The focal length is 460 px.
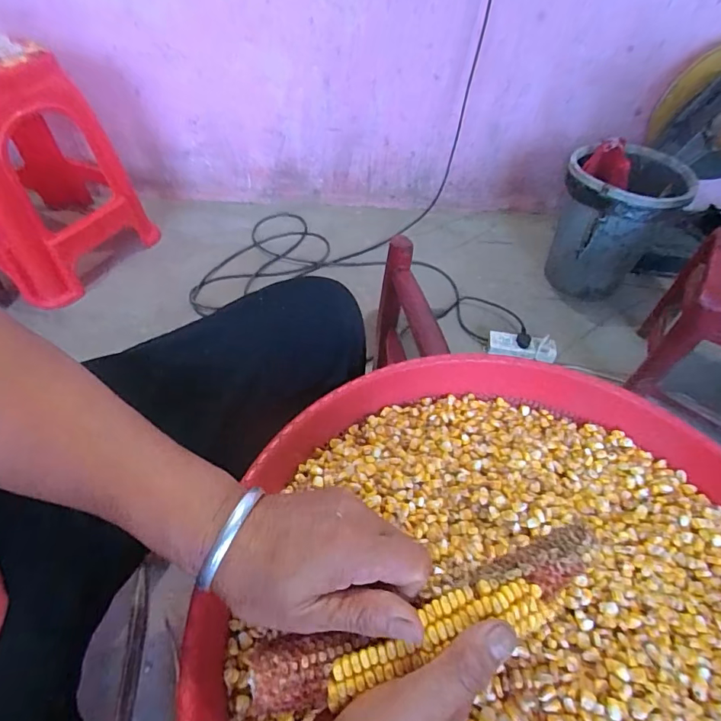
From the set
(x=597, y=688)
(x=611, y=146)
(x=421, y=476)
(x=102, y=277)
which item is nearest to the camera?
(x=597, y=688)

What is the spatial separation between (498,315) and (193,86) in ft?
3.24

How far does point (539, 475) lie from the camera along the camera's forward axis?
418 millimetres

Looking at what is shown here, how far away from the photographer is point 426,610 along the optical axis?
242 millimetres

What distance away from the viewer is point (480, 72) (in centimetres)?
119.5

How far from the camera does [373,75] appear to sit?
3.862 ft

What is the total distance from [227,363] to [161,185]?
4.044ft

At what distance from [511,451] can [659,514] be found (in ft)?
0.44

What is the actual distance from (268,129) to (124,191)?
1.396ft

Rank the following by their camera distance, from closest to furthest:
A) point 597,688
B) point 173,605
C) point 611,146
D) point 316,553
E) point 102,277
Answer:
point 316,553 → point 597,688 → point 173,605 → point 611,146 → point 102,277

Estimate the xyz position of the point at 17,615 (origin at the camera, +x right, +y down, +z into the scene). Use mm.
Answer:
(-264, 196, 351)

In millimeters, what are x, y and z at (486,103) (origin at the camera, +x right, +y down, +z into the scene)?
(351, -715, 1266)

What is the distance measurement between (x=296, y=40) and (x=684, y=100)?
996 millimetres

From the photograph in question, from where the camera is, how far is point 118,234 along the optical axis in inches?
46.04

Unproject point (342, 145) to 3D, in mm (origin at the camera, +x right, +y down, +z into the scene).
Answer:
(-51, -614, 1300)

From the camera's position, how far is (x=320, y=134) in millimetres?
1287

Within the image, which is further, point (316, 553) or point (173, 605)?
point (173, 605)

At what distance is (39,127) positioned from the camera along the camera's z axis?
1.17m

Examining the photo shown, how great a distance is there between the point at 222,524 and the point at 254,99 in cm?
127.1

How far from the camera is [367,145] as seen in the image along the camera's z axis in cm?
129.4

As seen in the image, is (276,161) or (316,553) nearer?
(316,553)

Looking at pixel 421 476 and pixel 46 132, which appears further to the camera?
pixel 46 132

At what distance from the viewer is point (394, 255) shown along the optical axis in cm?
66.1
